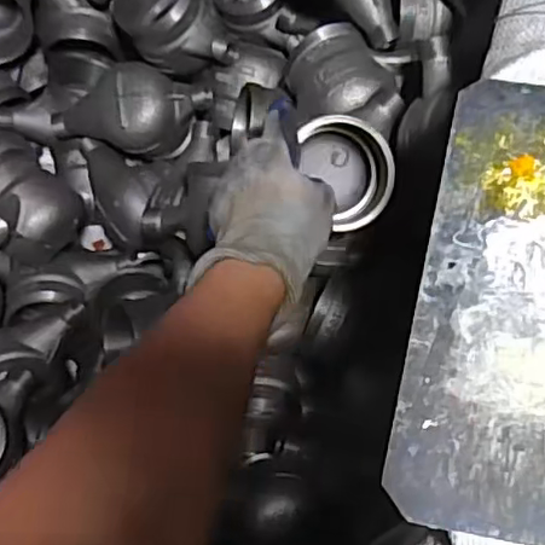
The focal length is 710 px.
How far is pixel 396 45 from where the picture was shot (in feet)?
1.912

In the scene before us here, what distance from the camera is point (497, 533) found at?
26.2 cm

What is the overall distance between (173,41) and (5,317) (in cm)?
30.2

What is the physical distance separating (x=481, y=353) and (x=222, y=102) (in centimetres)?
47.8

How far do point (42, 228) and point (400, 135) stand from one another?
1.066ft

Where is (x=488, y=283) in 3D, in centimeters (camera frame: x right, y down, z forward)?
(10.0, 0.5, 31.8)

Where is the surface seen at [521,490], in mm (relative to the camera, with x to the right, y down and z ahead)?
(100, 87, 269)

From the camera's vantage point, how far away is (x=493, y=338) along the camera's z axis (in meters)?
0.303

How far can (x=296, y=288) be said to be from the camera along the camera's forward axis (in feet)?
1.328

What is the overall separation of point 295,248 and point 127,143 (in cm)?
34.0

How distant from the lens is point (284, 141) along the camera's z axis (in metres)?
0.454

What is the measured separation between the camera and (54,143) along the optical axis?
0.778 meters

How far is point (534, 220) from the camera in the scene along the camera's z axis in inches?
13.03

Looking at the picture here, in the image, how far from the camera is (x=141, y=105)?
0.689m

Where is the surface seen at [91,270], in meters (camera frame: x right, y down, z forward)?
(-0.171, 0.000, 0.709)

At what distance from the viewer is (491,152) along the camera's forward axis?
0.355 m
